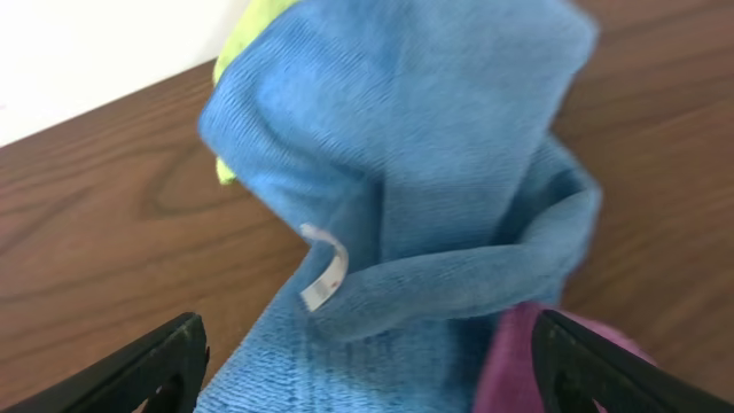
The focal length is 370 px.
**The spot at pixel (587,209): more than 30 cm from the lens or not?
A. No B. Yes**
A. No

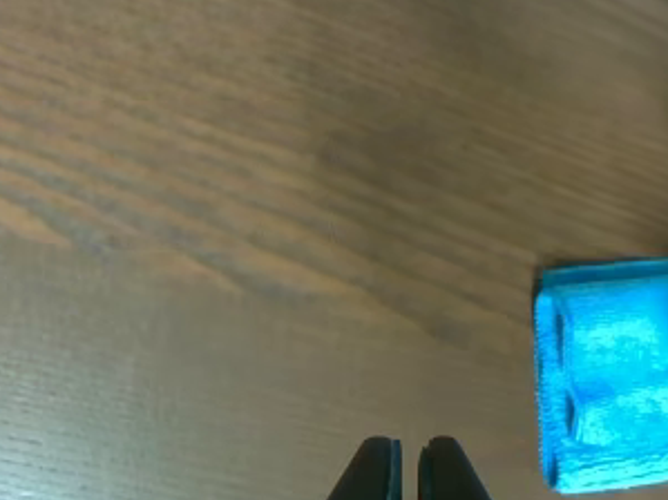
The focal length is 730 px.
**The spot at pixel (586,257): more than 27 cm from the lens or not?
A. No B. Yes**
B. Yes

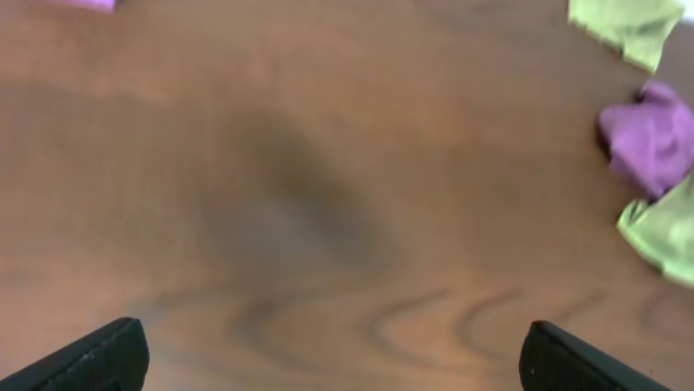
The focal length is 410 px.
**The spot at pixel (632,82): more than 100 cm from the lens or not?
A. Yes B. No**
B. No

